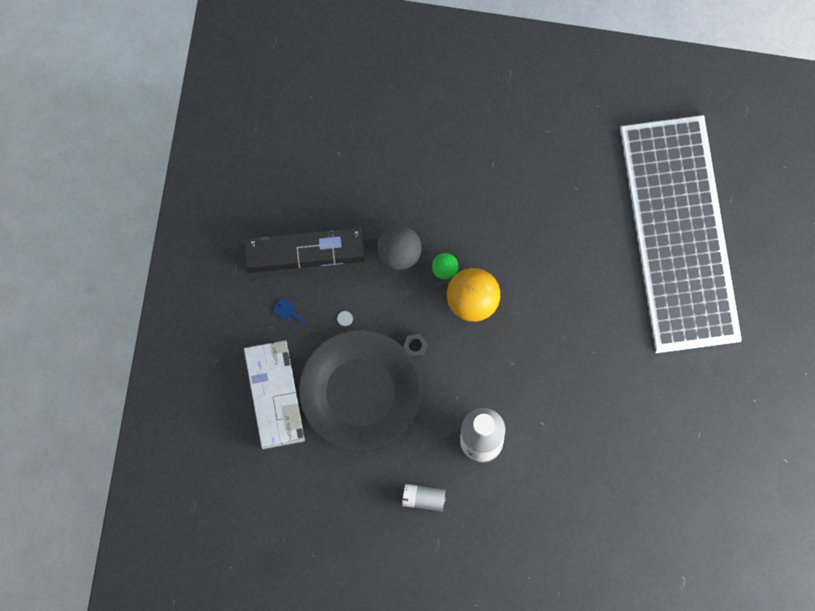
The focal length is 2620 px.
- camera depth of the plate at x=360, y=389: 397 centimetres
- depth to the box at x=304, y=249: 398 centimetres
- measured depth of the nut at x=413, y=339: 398 centimetres
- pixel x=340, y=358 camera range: 398 centimetres
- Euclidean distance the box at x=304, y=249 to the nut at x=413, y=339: 21 centimetres
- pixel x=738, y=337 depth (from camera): 398 centimetres
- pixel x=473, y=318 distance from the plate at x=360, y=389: 20 centimetres
